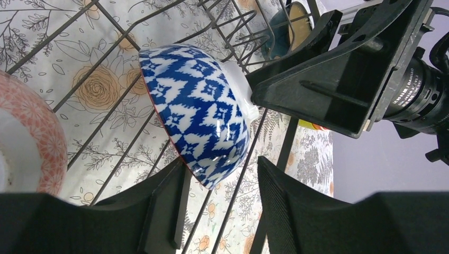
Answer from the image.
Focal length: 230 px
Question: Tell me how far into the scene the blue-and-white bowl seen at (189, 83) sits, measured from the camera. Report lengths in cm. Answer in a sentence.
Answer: It's about 11.7 centimetres away.

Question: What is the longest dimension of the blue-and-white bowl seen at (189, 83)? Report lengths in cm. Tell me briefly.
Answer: About 8.5 centimetres, I think.

